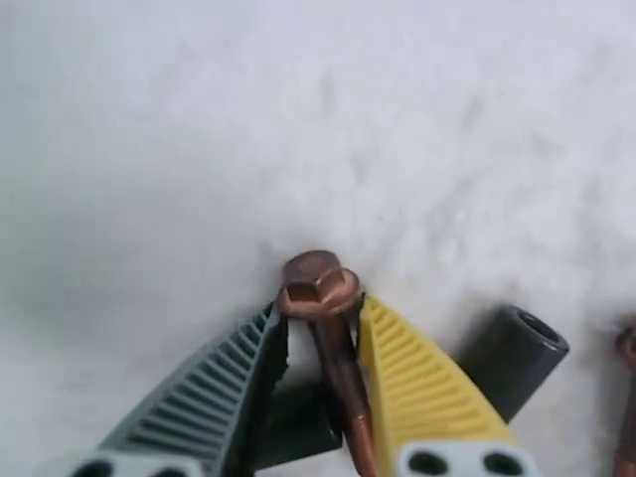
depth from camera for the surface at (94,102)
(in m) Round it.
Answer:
Roughly 0.11m.
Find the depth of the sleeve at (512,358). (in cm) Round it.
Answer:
12cm or so.
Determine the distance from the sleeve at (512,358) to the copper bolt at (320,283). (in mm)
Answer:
Approximately 57mm.
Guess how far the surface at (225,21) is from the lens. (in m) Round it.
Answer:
0.10m or so.
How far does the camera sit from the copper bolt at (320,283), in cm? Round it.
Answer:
I'd estimate 11cm.
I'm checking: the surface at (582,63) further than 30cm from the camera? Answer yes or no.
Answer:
No
